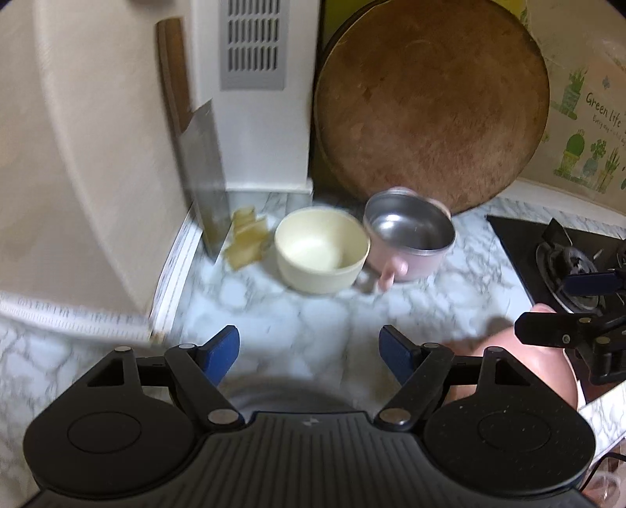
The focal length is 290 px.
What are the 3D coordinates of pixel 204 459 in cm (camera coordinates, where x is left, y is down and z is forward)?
(2.1, 3.9, 4.5)

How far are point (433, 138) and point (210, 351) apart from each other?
0.392 meters

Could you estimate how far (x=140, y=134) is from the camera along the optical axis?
19.7 centimetres

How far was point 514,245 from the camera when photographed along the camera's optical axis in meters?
0.454

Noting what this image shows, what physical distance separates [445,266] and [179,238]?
0.368 metres

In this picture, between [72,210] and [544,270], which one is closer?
[72,210]

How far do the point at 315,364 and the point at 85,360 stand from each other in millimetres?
278

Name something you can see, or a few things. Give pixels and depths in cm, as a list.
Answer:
- cream round bowl (321, 250): 41.1 cm
- grey-veined marble counter (313, 321): 33.3 cm
- leaning round wooden board (430, 105): 32.2 cm
- pink steel-lined handled bowl (409, 238): 40.4 cm

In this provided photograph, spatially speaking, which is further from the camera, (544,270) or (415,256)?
(544,270)

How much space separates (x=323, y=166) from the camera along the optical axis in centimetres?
47.6

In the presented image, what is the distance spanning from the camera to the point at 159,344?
0.776 ft

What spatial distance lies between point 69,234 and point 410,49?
15.15 inches

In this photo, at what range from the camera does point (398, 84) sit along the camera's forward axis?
0.301 meters

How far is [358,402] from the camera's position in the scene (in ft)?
0.877

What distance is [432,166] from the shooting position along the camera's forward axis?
39.9cm

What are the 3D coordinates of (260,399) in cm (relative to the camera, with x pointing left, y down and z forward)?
(4.9, 13.8, 26.2)

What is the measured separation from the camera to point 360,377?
0.287 metres

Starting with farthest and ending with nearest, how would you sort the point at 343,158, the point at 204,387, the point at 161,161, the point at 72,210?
1. the point at 343,158
2. the point at 161,161
3. the point at 72,210
4. the point at 204,387
